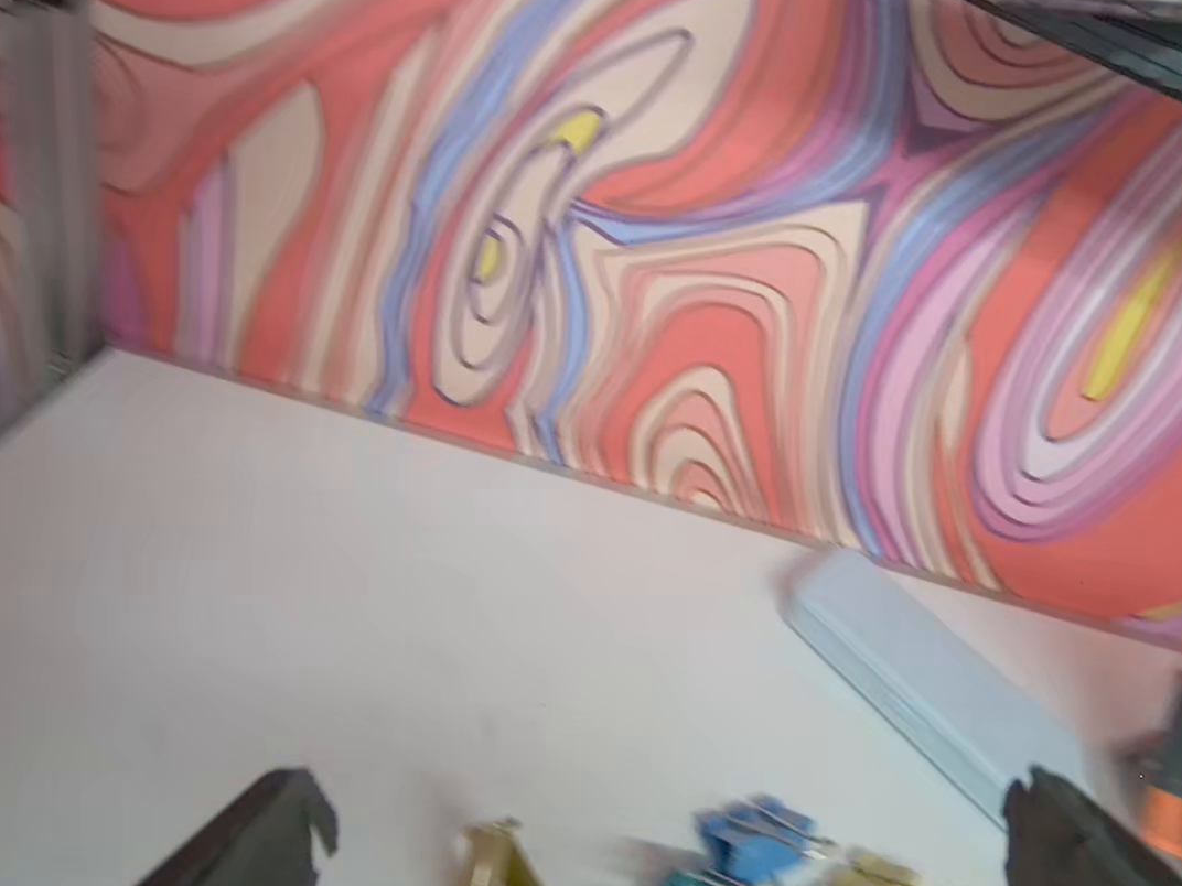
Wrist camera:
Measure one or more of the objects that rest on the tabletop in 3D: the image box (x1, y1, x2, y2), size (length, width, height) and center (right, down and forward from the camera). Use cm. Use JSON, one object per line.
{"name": "blue binder clip", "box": [697, 797, 835, 885], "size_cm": [6.2, 3.7, 2.1], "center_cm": [8.9, 18.9, 39.1]}

